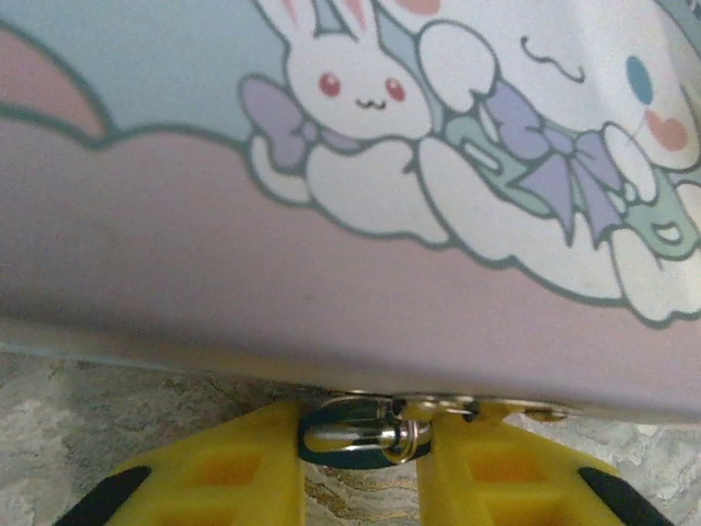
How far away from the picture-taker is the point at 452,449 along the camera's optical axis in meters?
0.07

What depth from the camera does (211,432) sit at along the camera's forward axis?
7.5cm

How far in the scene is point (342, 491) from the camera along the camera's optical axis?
99 mm

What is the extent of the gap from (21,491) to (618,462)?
161 mm

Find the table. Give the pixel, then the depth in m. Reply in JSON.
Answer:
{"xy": [66, 406], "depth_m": 0.082}

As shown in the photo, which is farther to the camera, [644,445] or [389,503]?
[644,445]

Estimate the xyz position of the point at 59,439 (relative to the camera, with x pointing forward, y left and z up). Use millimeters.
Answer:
(80, 56, -33)

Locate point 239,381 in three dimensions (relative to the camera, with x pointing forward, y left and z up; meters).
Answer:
(0.097, 0.026, -0.027)

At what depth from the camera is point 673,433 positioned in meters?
0.15

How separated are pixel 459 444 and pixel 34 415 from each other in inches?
3.06

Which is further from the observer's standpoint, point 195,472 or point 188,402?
point 188,402

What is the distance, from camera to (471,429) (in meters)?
0.07

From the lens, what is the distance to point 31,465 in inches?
3.05

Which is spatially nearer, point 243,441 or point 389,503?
point 243,441

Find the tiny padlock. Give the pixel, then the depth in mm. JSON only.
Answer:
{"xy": [356, 430], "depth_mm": 74}

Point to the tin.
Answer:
(164,219)

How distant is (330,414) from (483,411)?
27 mm

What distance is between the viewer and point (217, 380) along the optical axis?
0.10 meters

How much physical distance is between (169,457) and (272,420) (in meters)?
0.02

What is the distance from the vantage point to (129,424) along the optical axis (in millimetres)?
86
